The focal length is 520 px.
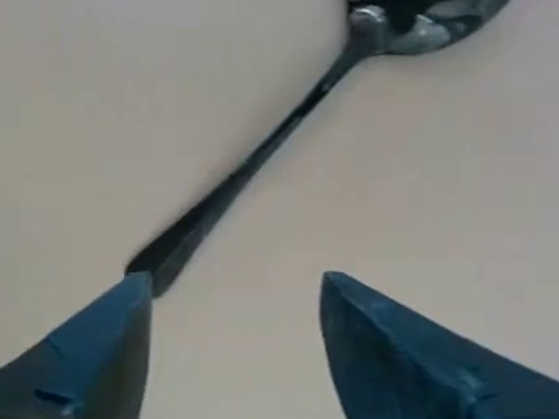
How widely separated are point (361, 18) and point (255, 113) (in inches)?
1.66

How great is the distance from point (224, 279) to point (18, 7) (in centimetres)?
11.9

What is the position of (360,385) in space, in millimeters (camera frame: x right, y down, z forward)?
(13, 29, 88)

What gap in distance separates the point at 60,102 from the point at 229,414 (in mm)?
145

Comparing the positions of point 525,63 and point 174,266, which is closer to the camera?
point 525,63

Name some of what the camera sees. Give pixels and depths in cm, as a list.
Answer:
- spoon (395, 23): 14.8 cm

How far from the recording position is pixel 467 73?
159mm

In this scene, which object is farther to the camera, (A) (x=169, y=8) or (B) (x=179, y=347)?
(B) (x=179, y=347)

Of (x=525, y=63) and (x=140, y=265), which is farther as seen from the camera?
(x=140, y=265)

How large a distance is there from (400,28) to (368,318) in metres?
0.09

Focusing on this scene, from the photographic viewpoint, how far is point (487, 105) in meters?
0.16

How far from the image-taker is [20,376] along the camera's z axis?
6.0 centimetres

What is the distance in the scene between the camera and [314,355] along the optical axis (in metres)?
0.20

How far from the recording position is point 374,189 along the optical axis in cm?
17.5

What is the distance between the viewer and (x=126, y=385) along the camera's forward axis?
77 millimetres

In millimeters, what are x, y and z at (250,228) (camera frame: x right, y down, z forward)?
(-11, 7, 187)

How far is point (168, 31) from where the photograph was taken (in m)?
0.16

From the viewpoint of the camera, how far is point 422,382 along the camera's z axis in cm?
7.1
